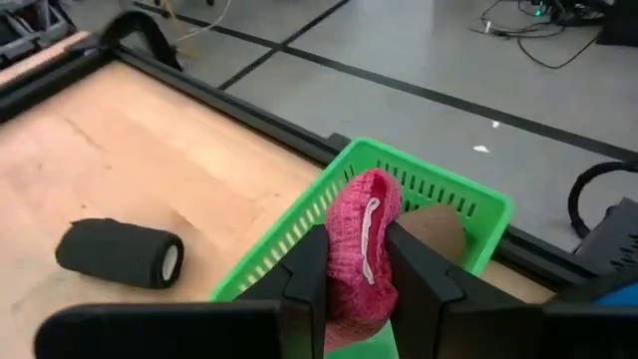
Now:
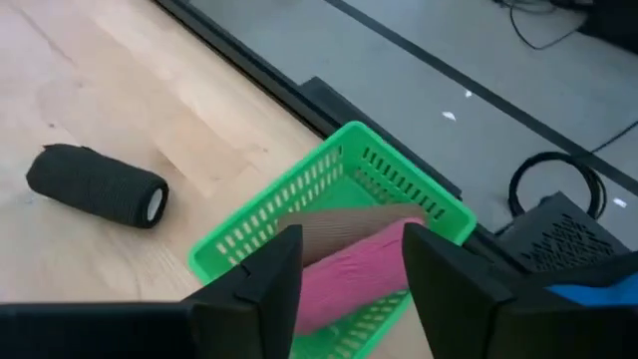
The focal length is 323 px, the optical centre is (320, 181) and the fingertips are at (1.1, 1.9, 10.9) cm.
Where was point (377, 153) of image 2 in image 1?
[389, 162]
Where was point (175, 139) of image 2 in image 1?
[192, 199]
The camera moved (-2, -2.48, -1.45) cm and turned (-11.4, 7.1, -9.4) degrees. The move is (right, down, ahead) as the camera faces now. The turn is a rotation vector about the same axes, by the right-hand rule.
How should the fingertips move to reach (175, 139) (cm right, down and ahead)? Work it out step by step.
Same point in image 1: (192, 199)
Lens distortion: small
With the camera's turn undone = (192, 199) rotated by (11.4, -7.1, 9.4) degrees = (145, 107)
Shift in y = 107 - 139 = -32 px
Pixels from centre = 107 - 181 = -74 px
Depth = (focal length * move down - pixels from centre * move ahead) / shift = (323 * (-2.48) - (-74) * (-1.45)) / (-32) = (-801.04 - 107.3) / (-32) = -908.34 / (-32) = 28.4 cm
Right of the camera = (x - centre x) * depth / focal length = (175 - 320) * 28.4 / 323 = -12.7 cm
Down from the camera = (y - centre y) * depth / focal length = (139 - 181) * 28.4 / 323 = -3.7 cm
Offset = (right, down, depth) - fingertips = (-12.7, -3.7, 28.4) - (1.1, 1.9, 10.9) = (-13.8, -5.6, 17.5) cm
Is that point where the fingertips would close? no
